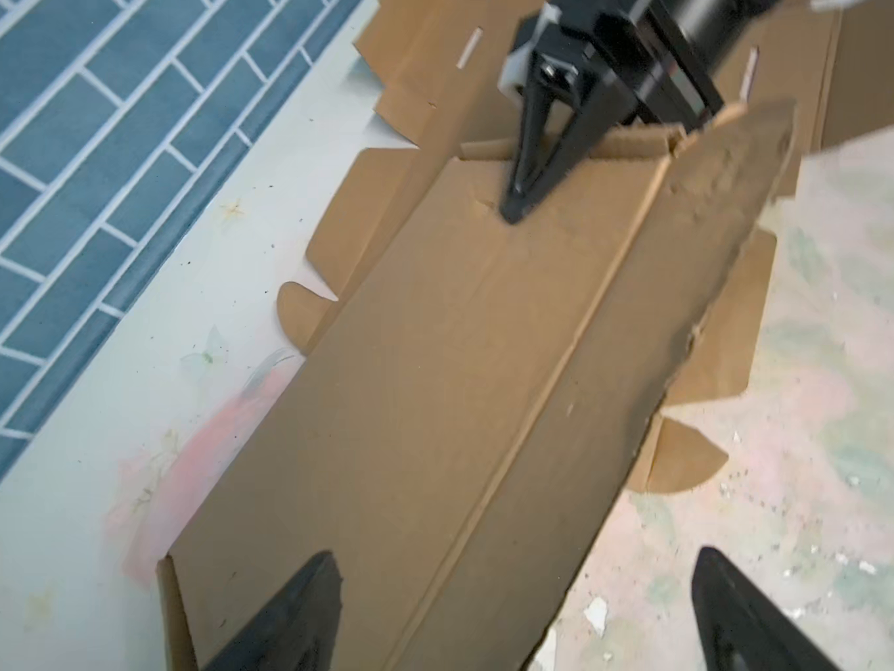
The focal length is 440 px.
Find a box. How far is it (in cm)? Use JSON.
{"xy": [385, 541], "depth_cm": 16.7}
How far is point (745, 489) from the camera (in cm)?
26.3
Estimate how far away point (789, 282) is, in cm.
30.6
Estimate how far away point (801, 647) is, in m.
0.066
